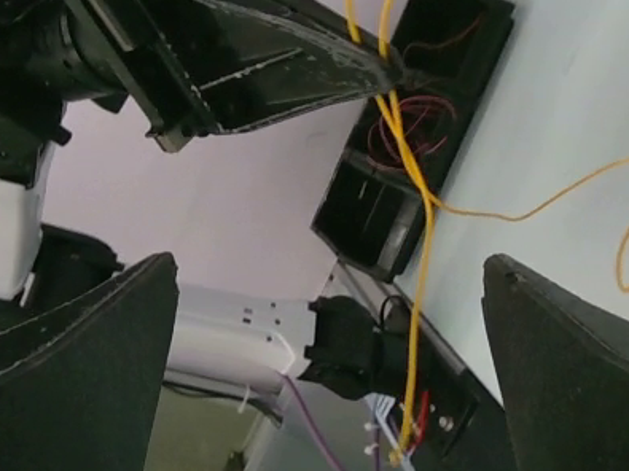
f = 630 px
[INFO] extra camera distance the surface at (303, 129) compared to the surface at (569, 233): 0.331m
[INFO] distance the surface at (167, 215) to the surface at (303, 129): 0.226m
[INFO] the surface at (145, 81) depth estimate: 0.252m
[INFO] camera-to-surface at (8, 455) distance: 0.075m
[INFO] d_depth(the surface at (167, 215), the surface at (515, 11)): 0.148m
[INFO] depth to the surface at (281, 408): 1.008m
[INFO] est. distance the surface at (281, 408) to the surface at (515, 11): 0.679m
